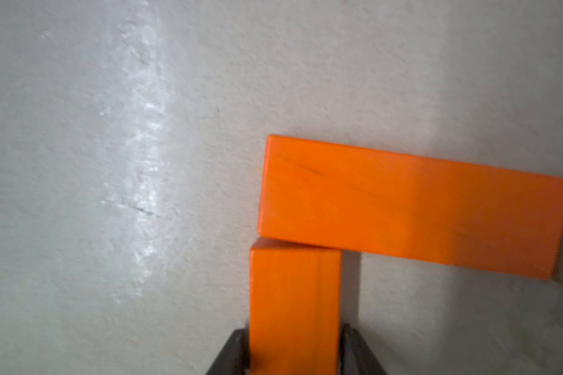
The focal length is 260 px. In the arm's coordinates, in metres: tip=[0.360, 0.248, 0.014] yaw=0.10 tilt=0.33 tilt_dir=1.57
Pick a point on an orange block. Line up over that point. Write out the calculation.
Orange block: at (354, 198)
Going straight down, the gripper lands at: (295, 351)
Gap right in the picture ≈ 0.017 m
Gap up in the picture ≈ 0.055 m
Picture right, in the arm's axes = (cos(yaw), sin(yaw)) = (cos(0.10), sin(0.10)) = (0.995, 0.100)
Picture up, in the arm's axes = (-sin(yaw), cos(yaw)) = (-0.100, 0.995)
Move = gap right * picture right + gap up * picture up = 0.017 * (0.995, 0.100) + 0.055 * (-0.100, 0.995) = (0.011, 0.056) m
Target = tip + move = (0.360, 0.248) + (0.011, 0.056) = (0.371, 0.304) m
Length of the move = sqrt(0.011^2 + 0.056^2) = 0.057 m
Lined up before the move (within 0.02 m)? 0.057 >= 0.02, so no
